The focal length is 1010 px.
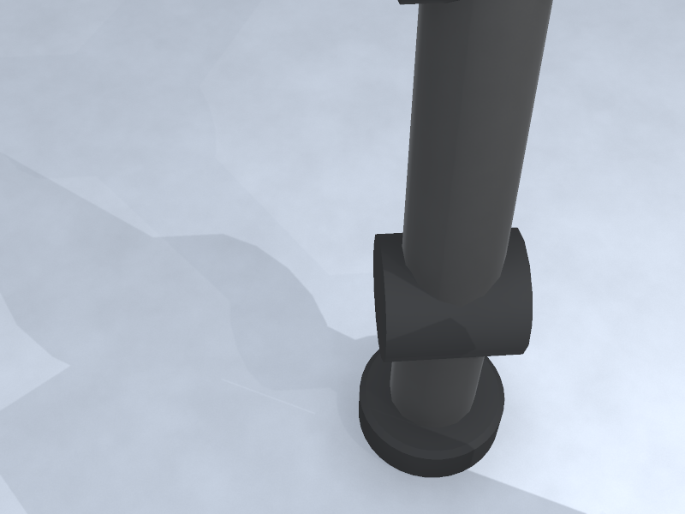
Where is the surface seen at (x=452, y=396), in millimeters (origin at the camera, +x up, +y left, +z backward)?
(-84, -66, -606)

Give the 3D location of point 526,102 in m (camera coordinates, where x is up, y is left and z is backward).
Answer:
(0.068, -0.080, -0.441)

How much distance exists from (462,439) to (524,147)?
0.23 meters

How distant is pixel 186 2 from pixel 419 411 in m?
0.49

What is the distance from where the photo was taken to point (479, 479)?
654 millimetres

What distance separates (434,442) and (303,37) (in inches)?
16.80

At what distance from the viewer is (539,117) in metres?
0.85

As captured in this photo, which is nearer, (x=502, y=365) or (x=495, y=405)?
(x=495, y=405)

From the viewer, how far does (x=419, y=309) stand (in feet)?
1.73

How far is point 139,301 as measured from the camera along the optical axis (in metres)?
0.73

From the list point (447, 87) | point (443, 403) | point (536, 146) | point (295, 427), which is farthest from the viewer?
point (536, 146)

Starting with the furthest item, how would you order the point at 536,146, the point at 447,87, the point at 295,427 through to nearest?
the point at 536,146 → the point at 295,427 → the point at 447,87

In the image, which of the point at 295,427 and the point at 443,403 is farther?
the point at 295,427

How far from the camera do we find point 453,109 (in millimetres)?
435

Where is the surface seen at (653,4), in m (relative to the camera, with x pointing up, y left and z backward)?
(0.234, -0.289, -0.937)

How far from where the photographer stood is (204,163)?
0.81 m

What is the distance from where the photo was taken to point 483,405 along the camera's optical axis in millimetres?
646

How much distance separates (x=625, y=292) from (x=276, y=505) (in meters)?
0.30

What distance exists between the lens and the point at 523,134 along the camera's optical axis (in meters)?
0.46

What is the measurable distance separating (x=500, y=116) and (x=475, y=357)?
0.613ft

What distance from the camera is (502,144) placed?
0.45 m

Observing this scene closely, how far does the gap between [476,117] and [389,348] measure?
0.15m
